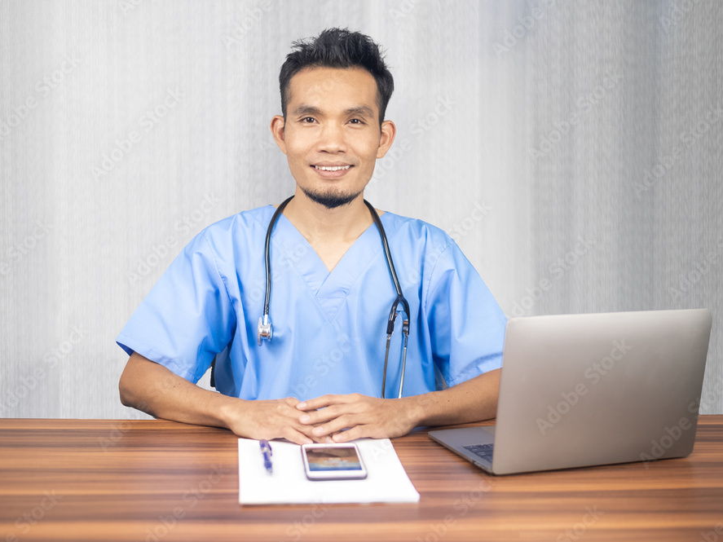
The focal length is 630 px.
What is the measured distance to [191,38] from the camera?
2177 mm

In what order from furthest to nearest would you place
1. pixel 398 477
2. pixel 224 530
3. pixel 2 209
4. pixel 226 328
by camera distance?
pixel 2 209, pixel 226 328, pixel 398 477, pixel 224 530

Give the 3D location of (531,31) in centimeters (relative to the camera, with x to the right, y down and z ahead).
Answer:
(61, -86, 227)

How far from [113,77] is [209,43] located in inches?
13.9

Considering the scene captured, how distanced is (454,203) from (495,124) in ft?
1.05

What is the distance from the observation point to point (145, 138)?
2.18 metres

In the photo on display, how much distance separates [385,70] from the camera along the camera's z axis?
1627 millimetres

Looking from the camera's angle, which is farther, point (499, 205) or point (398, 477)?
point (499, 205)

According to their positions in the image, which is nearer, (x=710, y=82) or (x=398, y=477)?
(x=398, y=477)

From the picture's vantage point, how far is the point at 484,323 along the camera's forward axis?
57.7 inches

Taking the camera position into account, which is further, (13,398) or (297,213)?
(13,398)

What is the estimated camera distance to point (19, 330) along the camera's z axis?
85.9 inches

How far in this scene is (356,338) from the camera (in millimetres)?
1504

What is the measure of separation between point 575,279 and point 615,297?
0.55 feet

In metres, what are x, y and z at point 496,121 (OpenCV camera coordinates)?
(0.49, -0.54, 2.28)

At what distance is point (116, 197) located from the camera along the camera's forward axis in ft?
7.17

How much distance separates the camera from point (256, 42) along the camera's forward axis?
220 centimetres

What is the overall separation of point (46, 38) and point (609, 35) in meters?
1.99

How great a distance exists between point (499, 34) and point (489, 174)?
50 cm

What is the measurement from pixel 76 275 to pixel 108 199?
0.29 meters

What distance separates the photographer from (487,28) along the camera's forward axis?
7.43 ft

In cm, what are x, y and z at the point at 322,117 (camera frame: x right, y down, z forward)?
(-9, -37, 152)

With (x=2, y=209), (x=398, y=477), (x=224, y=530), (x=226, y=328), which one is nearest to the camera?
(x=224, y=530)
